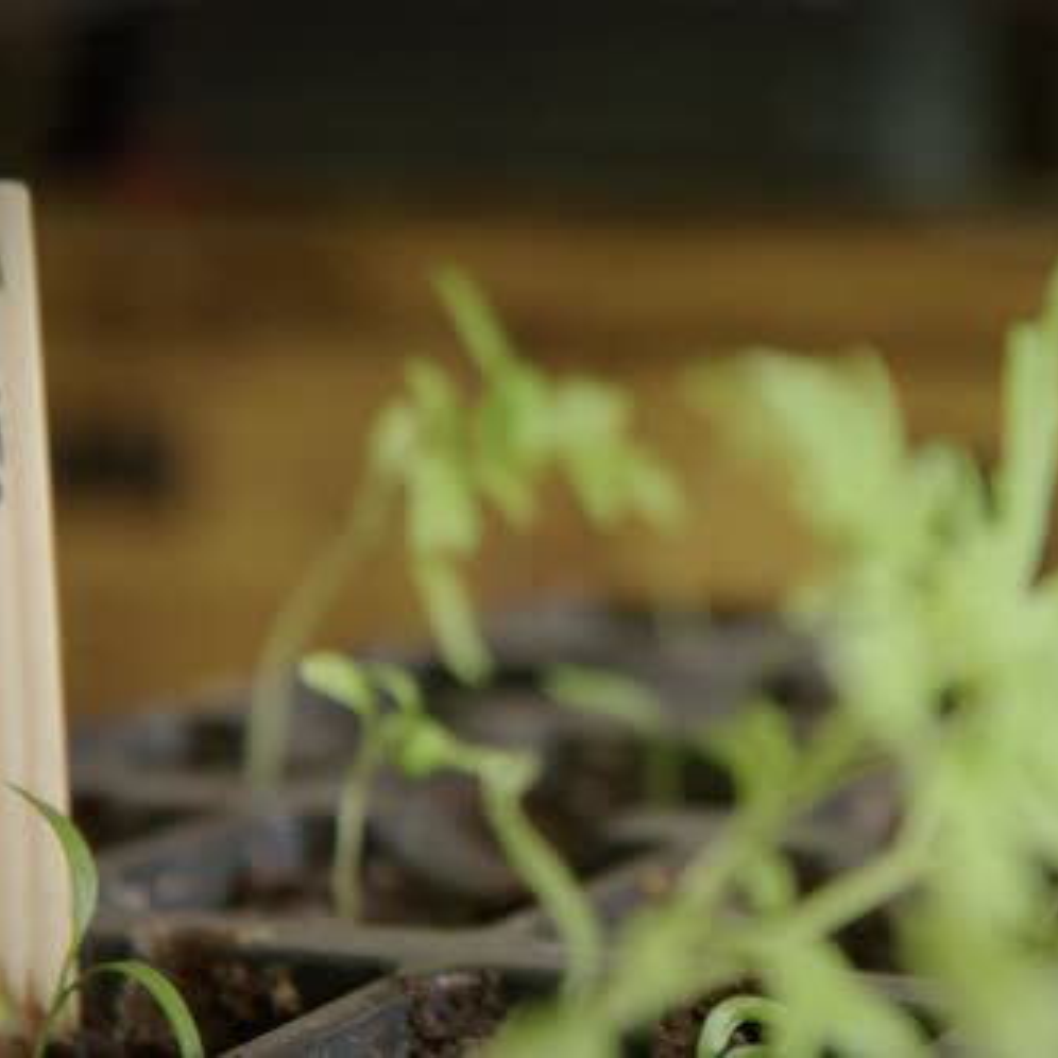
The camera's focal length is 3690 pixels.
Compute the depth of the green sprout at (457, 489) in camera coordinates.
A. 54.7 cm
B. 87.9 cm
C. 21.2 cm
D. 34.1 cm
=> A
